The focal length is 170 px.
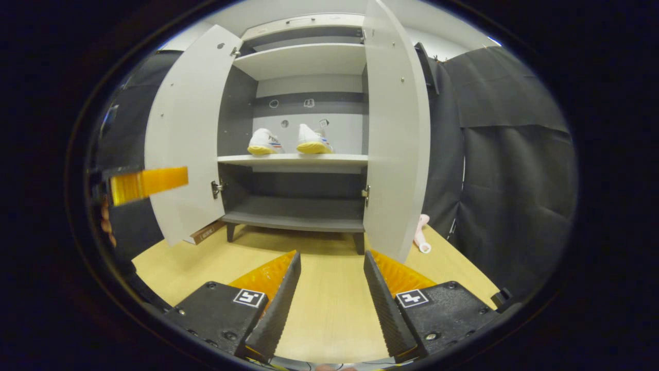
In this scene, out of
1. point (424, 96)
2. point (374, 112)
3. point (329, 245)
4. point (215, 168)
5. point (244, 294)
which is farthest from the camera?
point (329, 245)

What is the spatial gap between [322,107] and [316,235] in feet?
1.936

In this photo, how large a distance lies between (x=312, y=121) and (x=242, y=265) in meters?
0.656

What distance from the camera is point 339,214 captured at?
1.685 ft

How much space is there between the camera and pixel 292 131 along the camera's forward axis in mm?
658

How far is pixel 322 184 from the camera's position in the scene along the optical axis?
2.273ft

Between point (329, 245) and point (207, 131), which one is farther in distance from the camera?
point (329, 245)

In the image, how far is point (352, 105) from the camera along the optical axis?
2.005 ft

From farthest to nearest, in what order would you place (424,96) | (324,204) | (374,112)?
(324,204) > (374,112) > (424,96)

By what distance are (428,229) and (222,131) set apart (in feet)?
3.031

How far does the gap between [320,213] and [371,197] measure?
0.209 metres

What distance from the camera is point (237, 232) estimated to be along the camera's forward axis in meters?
0.566

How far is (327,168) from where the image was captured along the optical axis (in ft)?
2.206

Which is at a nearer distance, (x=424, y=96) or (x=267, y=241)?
(x=424, y=96)

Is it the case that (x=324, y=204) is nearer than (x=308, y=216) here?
No

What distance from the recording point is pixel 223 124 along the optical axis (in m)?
0.432

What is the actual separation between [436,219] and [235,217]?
114.3cm

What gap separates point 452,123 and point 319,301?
1.214 metres

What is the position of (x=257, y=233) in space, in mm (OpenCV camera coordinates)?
(-284, 193, 572)

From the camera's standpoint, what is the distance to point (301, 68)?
519mm

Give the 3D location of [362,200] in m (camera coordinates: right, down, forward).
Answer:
(0.128, 0.047, 0.647)

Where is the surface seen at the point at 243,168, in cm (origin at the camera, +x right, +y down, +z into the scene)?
(-35.7, -9.8, 60.7)

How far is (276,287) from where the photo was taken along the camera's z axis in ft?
0.279
